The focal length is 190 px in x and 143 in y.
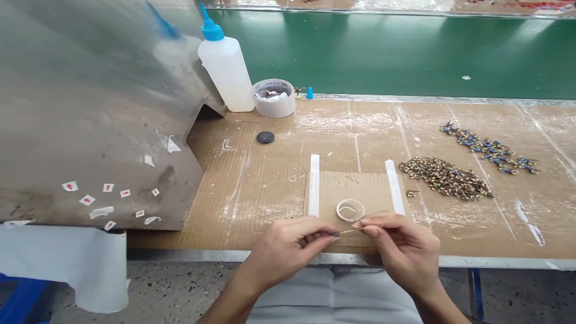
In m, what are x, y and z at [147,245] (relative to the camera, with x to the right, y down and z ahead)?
(-0.195, 0.155, 0.294)

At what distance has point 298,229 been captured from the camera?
227mm

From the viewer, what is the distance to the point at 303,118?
1.319 feet

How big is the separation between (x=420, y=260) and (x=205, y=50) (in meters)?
0.450

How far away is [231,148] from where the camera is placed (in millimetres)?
373

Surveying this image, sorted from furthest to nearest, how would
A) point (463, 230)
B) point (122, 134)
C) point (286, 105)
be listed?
point (286, 105), point (463, 230), point (122, 134)

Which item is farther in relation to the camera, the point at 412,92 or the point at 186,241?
the point at 412,92

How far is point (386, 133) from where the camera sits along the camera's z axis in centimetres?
37.2

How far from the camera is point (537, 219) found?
0.886 ft

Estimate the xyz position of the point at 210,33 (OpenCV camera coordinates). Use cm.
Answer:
(-10.4, -23.1, 27.2)

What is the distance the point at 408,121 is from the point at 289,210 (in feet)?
1.108

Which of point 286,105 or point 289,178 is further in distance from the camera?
point 286,105

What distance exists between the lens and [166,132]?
0.254 m

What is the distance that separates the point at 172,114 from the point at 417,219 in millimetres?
399

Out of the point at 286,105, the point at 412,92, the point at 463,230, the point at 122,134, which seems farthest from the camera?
the point at 412,92

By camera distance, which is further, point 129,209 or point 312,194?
point 312,194

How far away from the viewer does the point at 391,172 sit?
1.064 ft

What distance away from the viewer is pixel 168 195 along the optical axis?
0.875 feet

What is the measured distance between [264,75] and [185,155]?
4.058 feet

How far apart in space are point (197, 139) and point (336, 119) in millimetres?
281

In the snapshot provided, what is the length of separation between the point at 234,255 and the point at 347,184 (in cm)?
21.2

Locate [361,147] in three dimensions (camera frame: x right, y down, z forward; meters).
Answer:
(0.140, -0.035, 0.356)

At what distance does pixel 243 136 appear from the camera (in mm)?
384
